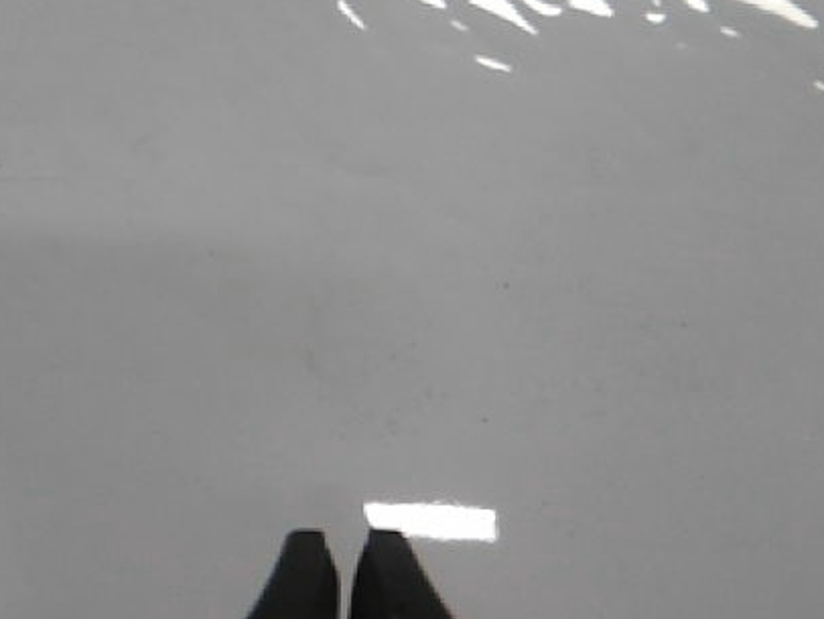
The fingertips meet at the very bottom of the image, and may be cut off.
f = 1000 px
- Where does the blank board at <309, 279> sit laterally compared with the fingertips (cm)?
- Left 0.5 cm
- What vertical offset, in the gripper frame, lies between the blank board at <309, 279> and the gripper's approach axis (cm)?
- Up 2.2 cm
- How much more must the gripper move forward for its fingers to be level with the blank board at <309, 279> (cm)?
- About 5.3 cm
